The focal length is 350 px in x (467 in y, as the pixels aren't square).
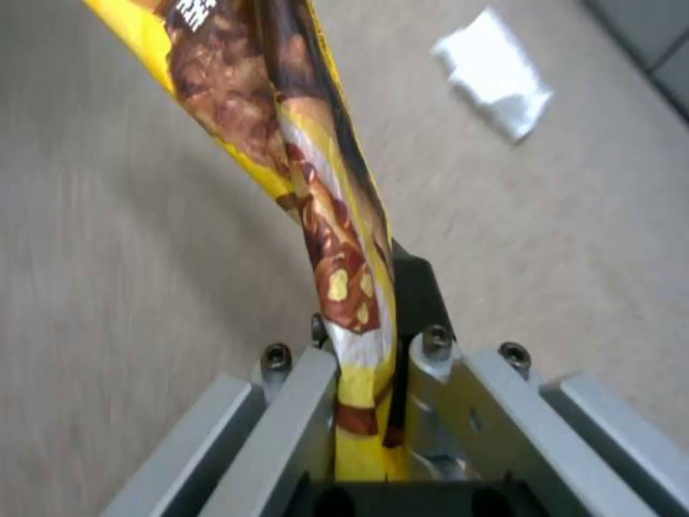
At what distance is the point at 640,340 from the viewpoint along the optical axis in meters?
0.241

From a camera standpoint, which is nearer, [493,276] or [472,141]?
[493,276]

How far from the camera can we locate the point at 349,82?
0.236 metres

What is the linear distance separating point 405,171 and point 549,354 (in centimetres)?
11.5

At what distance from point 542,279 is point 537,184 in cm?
8.5

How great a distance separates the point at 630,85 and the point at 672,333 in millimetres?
533

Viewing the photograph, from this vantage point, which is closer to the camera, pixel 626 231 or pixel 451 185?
pixel 451 185

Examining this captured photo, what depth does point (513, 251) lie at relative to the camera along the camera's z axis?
22.4 cm

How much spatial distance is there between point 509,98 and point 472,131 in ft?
0.258

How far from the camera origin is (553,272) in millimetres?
232

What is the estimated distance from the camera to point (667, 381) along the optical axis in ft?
0.766

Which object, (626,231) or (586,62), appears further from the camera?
(586,62)

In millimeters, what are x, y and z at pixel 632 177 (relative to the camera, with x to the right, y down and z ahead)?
(327, -70, 393)

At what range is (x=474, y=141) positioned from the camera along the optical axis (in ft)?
0.880

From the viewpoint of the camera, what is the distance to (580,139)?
1.231 feet

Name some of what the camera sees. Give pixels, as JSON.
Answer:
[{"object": "wrapper", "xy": [316, 200]}]

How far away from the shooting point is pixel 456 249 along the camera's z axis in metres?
0.206

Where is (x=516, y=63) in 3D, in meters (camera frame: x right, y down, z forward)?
(0.184, -0.158, 0.373)
